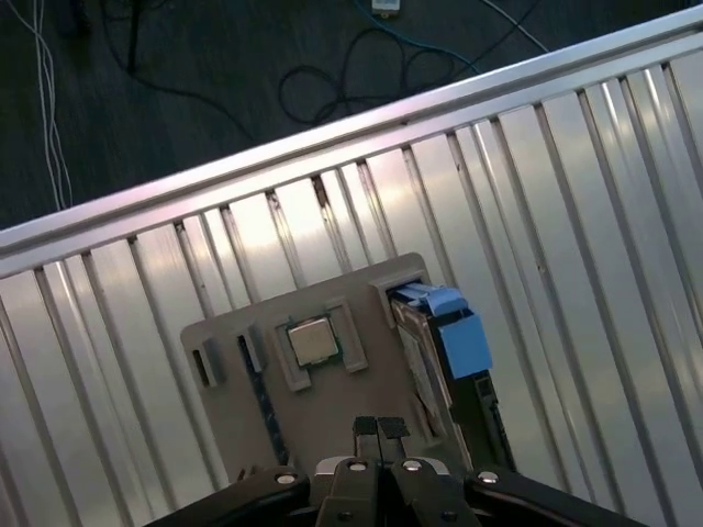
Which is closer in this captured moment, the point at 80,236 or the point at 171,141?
the point at 80,236

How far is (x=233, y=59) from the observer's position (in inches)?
46.39

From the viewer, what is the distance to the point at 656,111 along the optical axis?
0.374 meters

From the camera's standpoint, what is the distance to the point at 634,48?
37.3cm

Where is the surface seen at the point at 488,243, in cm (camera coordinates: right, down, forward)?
(11.8, -2.3, 37.0)

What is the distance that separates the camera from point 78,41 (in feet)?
3.819

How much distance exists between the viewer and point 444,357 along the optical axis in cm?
20.9

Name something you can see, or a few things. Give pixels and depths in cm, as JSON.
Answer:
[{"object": "small chip", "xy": [313, 344], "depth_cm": 34.2}]

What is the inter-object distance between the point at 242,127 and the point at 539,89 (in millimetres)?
963

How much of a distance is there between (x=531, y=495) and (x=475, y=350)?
0.346 feet

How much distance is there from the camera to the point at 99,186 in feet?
3.851

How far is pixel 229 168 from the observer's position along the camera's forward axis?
0.358 m

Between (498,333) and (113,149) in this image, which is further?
(113,149)

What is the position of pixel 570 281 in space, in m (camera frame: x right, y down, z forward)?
(0.189, 0.010, 0.370)

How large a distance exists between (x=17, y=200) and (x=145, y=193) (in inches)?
43.71

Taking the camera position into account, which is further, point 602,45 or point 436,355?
point 602,45

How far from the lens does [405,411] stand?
35.6 cm

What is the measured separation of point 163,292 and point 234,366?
8.5 cm
